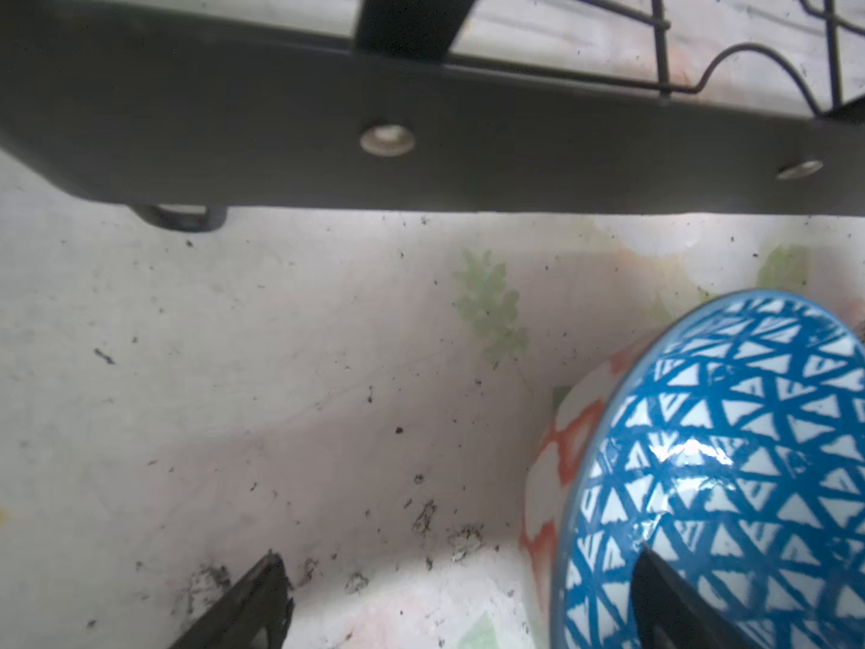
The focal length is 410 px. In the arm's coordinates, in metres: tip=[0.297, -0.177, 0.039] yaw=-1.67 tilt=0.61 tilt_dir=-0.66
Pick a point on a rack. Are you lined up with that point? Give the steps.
Rack: at (154, 109)
Going straight down, the gripper lands at: (424, 535)
Gap right in the image ≈ -0.051 m
Gap up in the image ≈ 0.076 m
Image right, in the arm's axes = (cos(yaw), sin(yaw)) = (cos(-1.67), sin(-1.67)) = (-0.099, -0.995)
Image up, in the arm's axes = (-sin(yaw), cos(yaw)) = (0.995, -0.099)
Move = gap right · image right + gap up · image up = -0.051 · (-0.099, -0.995) + 0.076 · (0.995, -0.099) = (0.081, 0.043) m
Goal = tip + move = (0.297, -0.177) + (0.081, 0.043) = (0.378, -0.134) m
Distance to move = √(0.081² + 0.043²) = 0.092 m
Lined up (within 0.02 m)? 0.092 ≥ 0.02, so no
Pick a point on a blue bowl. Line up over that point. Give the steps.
Blue bowl: at (743, 467)
Going straight down, the gripper lands at: (424, 535)
Gap right in the image ≈ 0.106 m
Gap up in the image ≈ 0.015 m
Image right, in the arm's axes = (cos(yaw), sin(yaw)) = (cos(-1.67), sin(-1.67)) = (-0.099, -0.995)
Image up, in the arm's axes = (-sin(yaw), cos(yaw)) = (0.995, -0.099)
Move = gap right · image right + gap up · image up = 0.106 · (-0.099, -0.995) + 0.015 · (0.995, -0.099) = (0.004, -0.107) m
Goal = tip + move = (0.297, -0.177) + (0.004, -0.107) = (0.301, -0.284) m
Distance to move = √(0.004² + (-0.107)²) = 0.107 m
Lined up before the move (within 0.02 m)? 0.107 ≥ 0.02, so no
